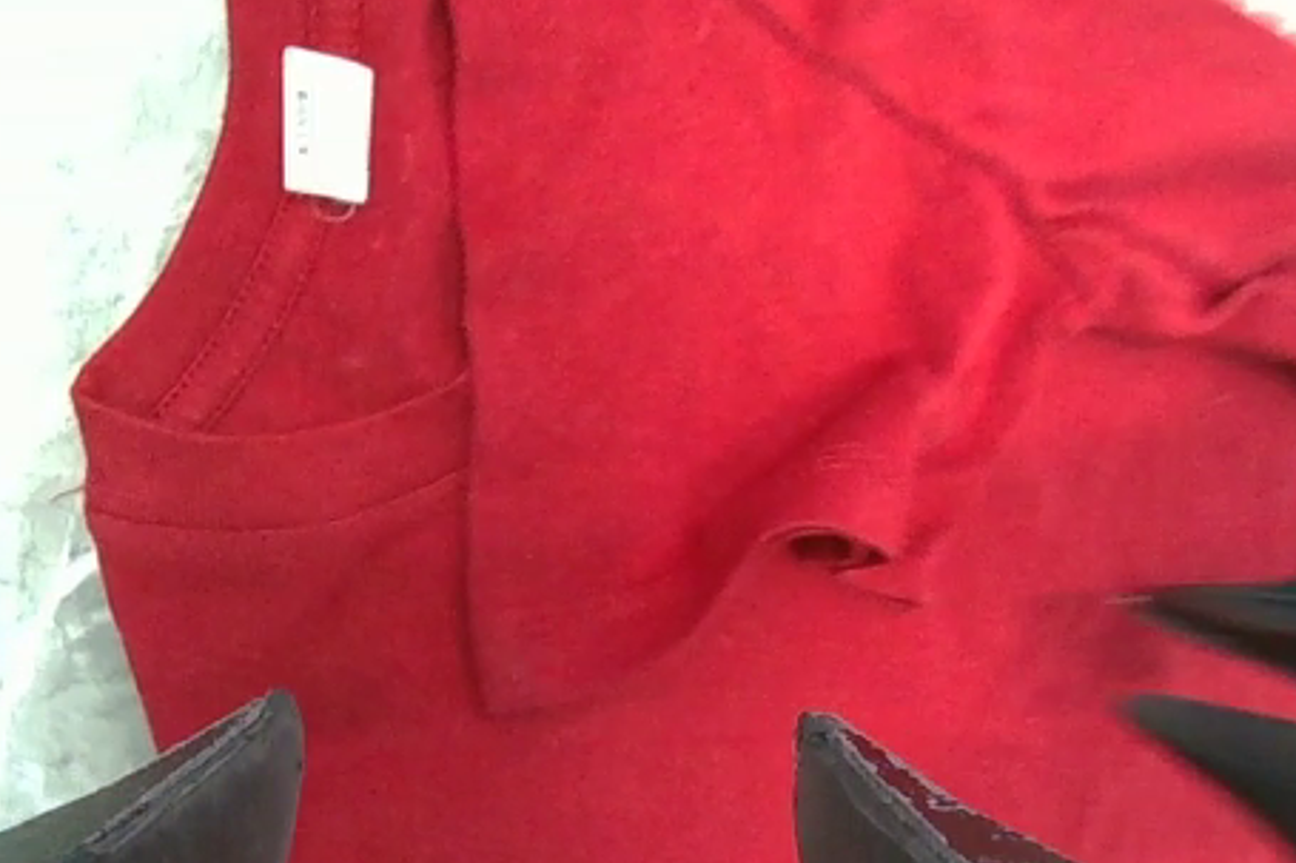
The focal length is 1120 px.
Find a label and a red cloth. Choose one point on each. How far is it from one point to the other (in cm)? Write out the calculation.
Label: pixel (323, 86), depth ≈ 21.8 cm
Red cloth: pixel (830, 300), depth ≈ 28.7 cm
Offset in the image plane ≈ 11.7 cm
Depth offset = 28.7 − 21.8 = 6.9 cm
Straight-line distance = √(offset in the image plane² + depth offset²) = √(11.7² + 6.9²) = 13.6 cm
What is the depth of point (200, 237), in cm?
21.4
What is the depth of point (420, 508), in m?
0.241
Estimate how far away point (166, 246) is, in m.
0.215
